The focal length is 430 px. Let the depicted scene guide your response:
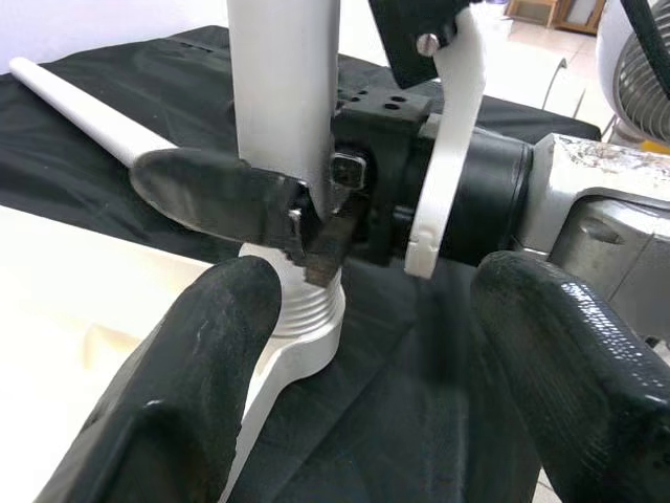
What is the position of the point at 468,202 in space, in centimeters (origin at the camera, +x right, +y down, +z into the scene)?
(4.2, -1.6, 13.9)

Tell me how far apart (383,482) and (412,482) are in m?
0.012

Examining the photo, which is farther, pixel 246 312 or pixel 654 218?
pixel 654 218

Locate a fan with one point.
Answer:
(638,63)

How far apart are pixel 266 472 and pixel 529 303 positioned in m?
0.144

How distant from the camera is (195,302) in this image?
0.073m

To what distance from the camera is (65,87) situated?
39.4cm

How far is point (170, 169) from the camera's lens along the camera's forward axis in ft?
0.477

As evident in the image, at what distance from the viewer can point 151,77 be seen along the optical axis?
0.476 meters

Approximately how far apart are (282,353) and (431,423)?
75 mm

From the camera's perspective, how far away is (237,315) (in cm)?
7.7

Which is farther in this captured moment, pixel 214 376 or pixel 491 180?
pixel 491 180

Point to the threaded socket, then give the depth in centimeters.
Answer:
(305, 315), 19.9 centimeters

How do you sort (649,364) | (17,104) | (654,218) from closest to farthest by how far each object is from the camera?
(649,364), (654,218), (17,104)

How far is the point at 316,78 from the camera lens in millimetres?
141

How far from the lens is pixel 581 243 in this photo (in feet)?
0.394

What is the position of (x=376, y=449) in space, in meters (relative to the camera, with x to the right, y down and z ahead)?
(0.016, 0.086, 0.186)

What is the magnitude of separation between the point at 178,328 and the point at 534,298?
0.197 ft

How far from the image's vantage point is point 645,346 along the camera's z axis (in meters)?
0.062
